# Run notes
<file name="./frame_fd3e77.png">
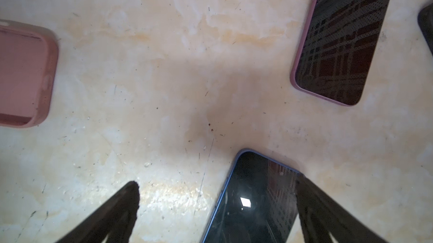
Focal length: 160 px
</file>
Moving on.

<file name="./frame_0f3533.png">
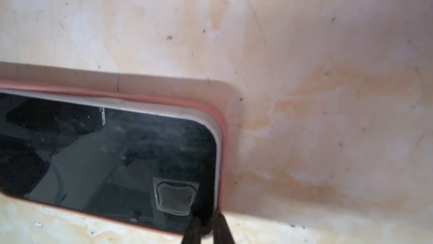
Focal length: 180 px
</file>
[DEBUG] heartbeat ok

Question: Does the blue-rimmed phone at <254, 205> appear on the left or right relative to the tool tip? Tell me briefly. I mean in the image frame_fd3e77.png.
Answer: It's right for the blue-rimmed phone at <254, 205>.

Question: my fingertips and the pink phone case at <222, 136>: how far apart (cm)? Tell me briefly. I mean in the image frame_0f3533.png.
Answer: Looks like 4.8 cm.

